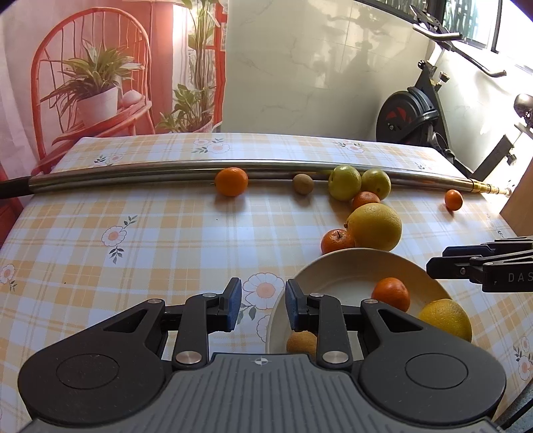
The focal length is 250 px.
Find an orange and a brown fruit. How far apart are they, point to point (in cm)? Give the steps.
Orange: at (231, 181), depth ~ 29.3 cm
Brown fruit: at (302, 183), depth ~ 31.7 cm
Difference in the image plane ~ 8.9 cm
Depth difference = 31.7 - 29.3 = 2.4 cm
Total distance = sqrt(difference in the image plane**2 + depth difference**2) = sqrt(8.9**2 + 2.4**2) = 9.2 cm
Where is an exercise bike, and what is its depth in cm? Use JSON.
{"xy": [416, 113], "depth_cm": 98.8}
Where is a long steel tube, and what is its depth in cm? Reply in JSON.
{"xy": [133, 175], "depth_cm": 30.1}
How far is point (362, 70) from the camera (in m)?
1.21
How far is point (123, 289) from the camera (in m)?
0.20
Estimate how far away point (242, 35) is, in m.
1.00
